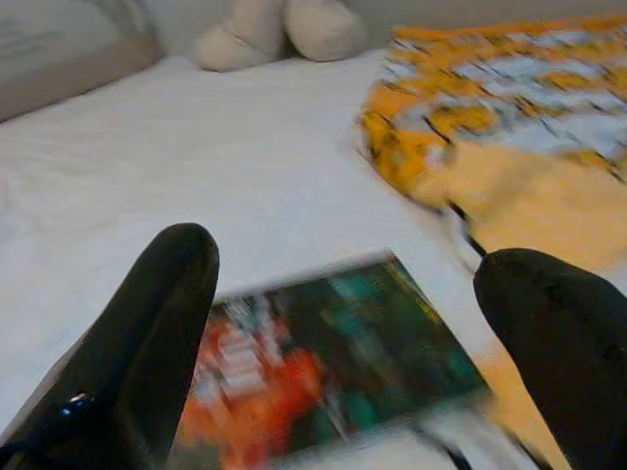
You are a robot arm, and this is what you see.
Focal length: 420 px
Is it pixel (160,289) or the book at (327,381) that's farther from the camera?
The book at (327,381) is farther.
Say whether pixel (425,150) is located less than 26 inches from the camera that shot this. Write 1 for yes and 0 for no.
1
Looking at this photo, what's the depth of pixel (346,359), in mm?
Roughly 265 millimetres.
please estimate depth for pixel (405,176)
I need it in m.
Somewhere near 0.451 metres.
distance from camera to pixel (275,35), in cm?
It's 109.2 centimetres away.
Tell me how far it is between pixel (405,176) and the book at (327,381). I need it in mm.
Roughly 264 millimetres.
